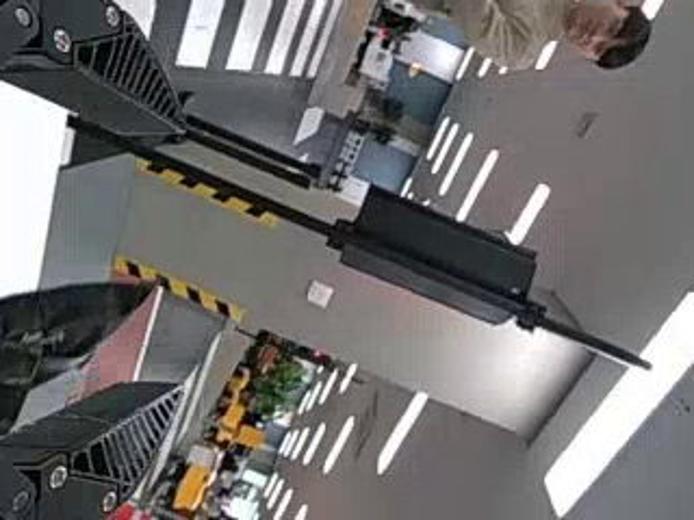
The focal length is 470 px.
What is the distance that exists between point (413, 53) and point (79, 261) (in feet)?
26.166

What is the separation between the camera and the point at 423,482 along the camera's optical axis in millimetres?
3905

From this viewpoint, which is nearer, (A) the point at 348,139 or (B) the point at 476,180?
(B) the point at 476,180

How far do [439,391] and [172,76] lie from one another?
2.149m

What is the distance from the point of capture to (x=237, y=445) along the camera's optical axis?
7.469 metres

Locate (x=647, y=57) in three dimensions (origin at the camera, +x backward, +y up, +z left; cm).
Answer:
(-325.0, 143.5, -212.1)

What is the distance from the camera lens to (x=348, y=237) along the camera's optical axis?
5.435 ft

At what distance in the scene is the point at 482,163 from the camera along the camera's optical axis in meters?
6.464

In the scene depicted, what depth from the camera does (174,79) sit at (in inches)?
90.93

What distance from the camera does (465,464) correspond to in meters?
3.369

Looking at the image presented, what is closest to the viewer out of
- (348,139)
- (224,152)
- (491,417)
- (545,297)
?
(224,152)

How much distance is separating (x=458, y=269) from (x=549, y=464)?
57.64 inches

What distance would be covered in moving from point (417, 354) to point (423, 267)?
1.007m

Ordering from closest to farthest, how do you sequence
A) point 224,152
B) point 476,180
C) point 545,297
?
point 224,152, point 545,297, point 476,180

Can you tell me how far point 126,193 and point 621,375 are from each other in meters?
2.589

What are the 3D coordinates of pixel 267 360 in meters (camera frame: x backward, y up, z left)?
(-7.520, -1.612, 1.261)

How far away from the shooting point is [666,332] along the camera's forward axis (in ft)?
6.770

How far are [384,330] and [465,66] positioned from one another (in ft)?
24.991

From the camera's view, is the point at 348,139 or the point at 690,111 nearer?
the point at 690,111

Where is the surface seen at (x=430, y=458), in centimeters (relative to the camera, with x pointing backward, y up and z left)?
(-396.7, -168.5, -70.8)

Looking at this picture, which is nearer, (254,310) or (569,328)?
(569,328)

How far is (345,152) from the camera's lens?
8.868m

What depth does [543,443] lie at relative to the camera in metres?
2.609
